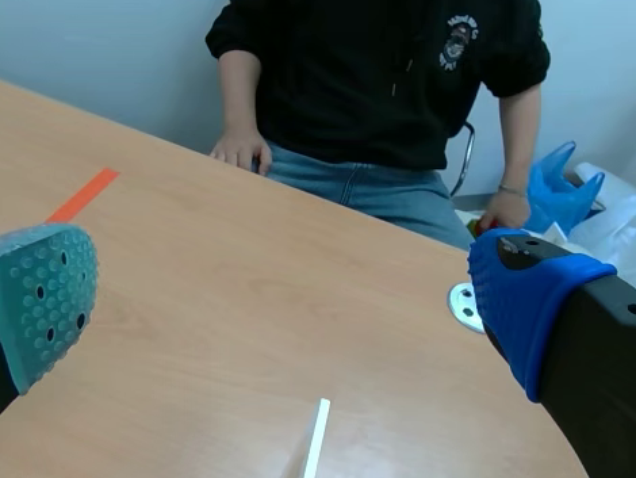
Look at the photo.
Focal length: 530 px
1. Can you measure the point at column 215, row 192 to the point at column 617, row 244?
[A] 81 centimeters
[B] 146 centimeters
B
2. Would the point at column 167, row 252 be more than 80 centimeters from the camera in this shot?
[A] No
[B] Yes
A
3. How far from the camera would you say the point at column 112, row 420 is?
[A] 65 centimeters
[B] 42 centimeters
B
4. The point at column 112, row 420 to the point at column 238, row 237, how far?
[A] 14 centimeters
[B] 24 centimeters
B
